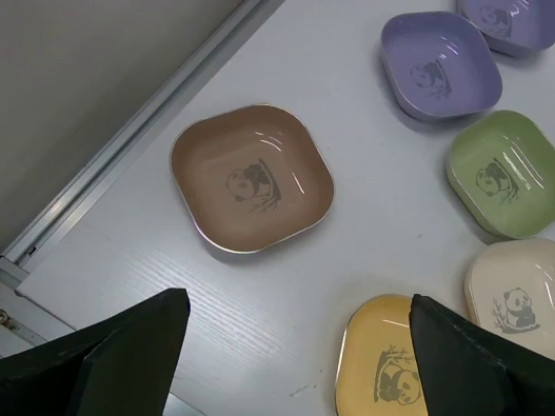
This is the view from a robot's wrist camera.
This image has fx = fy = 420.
- Determine which of the brown plate located at (251, 173) and the cream plate located at (527, 294) is farther from the gripper's fingertips and name it.
= cream plate
- To reach the brown plate located at (251, 173), which way would the green plate located at (506, 171) need to slide across the image, right or left?
= left
